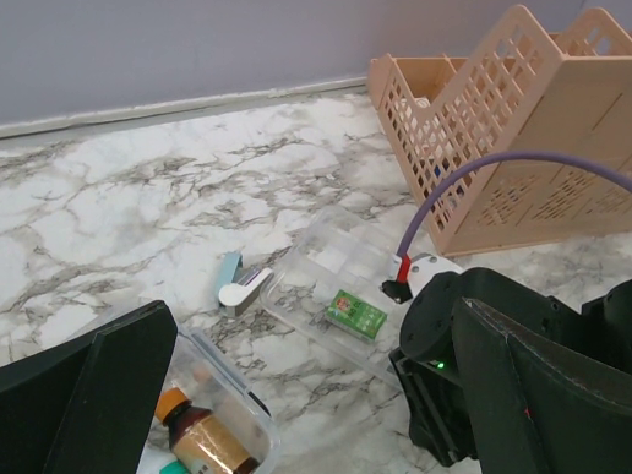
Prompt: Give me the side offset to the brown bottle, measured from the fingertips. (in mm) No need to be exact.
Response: 94 millimeters to the left

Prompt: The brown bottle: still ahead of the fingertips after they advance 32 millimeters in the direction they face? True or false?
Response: true

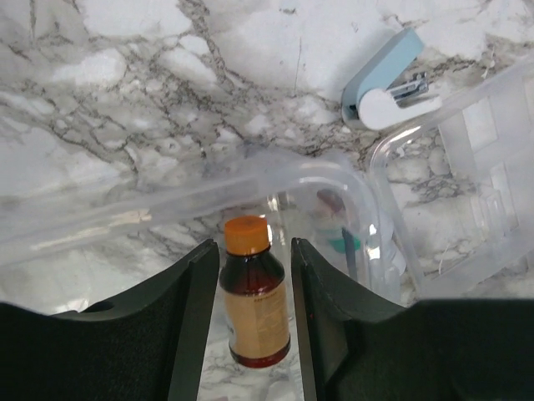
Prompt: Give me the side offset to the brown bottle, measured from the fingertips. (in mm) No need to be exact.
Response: 4 millimeters to the left

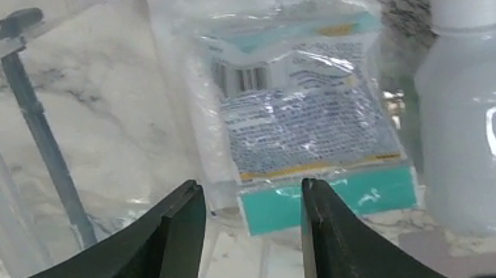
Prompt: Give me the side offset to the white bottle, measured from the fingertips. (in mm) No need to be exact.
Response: 81 millimeters to the right

